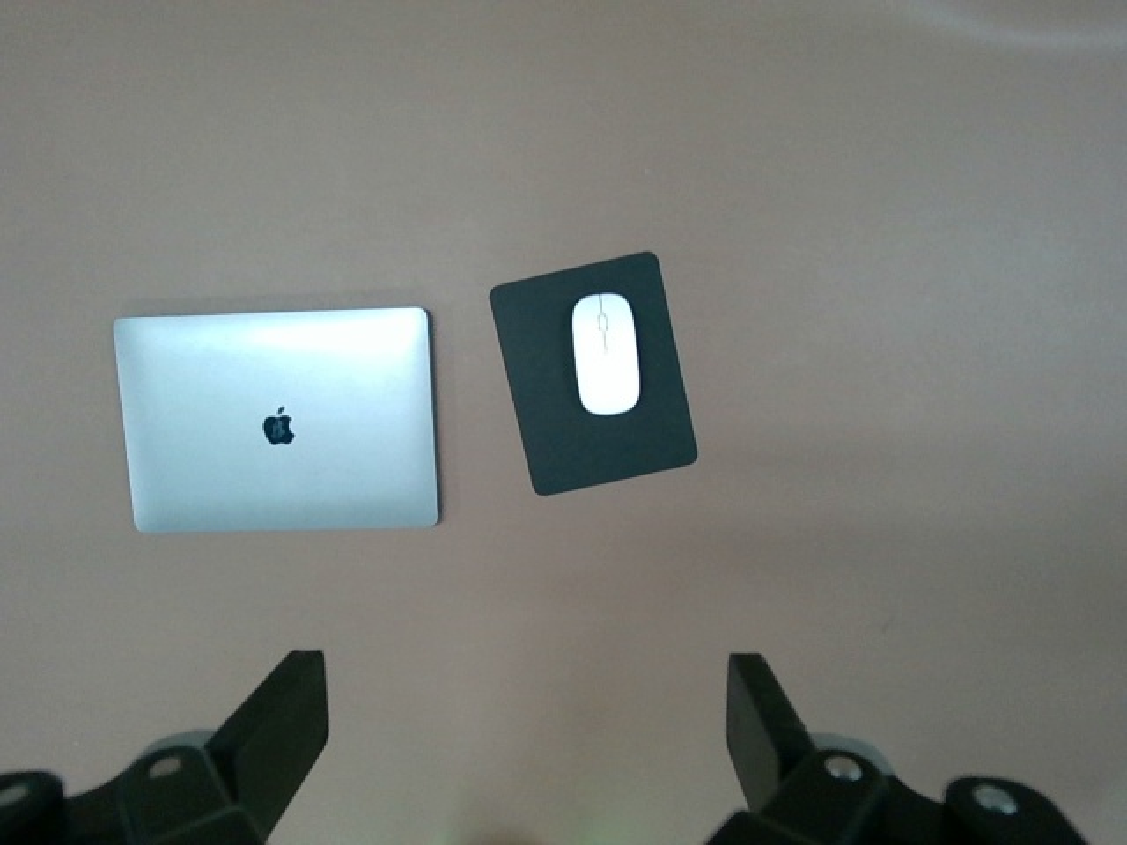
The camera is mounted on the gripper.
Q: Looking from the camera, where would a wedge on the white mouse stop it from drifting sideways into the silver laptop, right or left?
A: left
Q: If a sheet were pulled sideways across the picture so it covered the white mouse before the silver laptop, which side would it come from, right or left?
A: right
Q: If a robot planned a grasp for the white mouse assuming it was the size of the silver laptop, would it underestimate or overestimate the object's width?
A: overestimate
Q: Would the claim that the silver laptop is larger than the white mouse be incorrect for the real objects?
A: no
